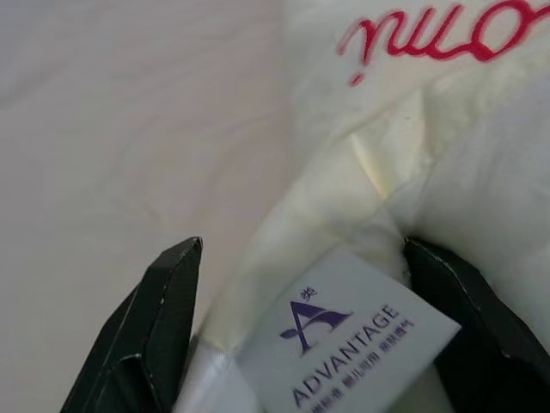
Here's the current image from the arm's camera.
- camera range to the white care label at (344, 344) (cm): 6.8
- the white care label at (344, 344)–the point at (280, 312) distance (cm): 1.6
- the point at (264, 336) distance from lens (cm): 7.6
